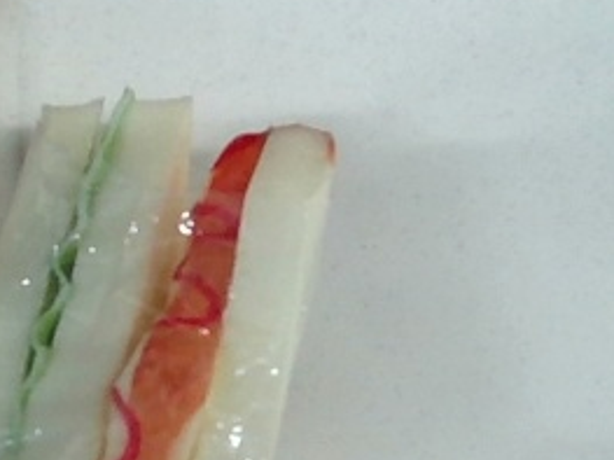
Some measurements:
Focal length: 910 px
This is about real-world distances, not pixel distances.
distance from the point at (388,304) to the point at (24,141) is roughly nine centimetres
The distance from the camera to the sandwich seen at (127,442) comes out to twelve centimetres.
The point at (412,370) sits twenty-two centimetres from the camera.
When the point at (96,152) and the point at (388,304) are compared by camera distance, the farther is the point at (388,304).
